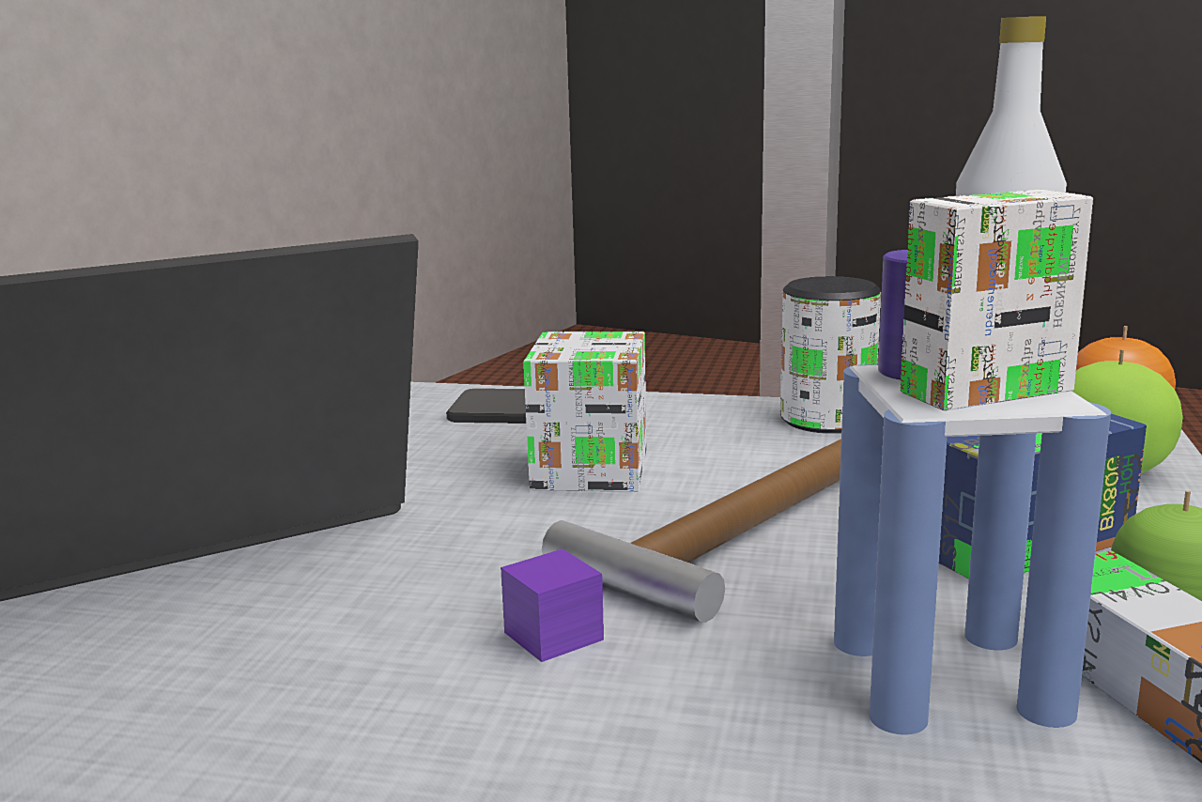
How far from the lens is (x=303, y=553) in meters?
0.685

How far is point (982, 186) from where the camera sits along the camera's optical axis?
0.808 meters

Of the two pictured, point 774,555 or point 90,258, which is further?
point 90,258

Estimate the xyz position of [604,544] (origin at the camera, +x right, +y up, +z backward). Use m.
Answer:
(0.002, -0.079, -0.625)

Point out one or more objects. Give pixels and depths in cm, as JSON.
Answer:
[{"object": "block", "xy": [552, 604], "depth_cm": 55.0}, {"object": "box", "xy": [586, 411], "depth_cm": 75.3}]

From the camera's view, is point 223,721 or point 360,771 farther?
point 223,721

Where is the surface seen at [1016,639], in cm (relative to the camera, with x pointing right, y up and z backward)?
(20.5, -11.7, -55.7)

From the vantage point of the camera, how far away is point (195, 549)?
68.0cm

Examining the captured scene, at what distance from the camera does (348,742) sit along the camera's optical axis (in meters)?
0.494

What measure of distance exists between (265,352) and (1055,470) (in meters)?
0.410

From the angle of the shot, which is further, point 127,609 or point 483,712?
point 127,609

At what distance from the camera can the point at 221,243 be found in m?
3.124

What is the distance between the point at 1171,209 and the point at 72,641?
12.316 ft

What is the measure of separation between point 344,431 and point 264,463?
50 millimetres

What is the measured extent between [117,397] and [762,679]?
1.192 feet

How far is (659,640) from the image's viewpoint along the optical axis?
572 millimetres

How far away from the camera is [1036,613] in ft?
1.581

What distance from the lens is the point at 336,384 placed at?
2.170 feet
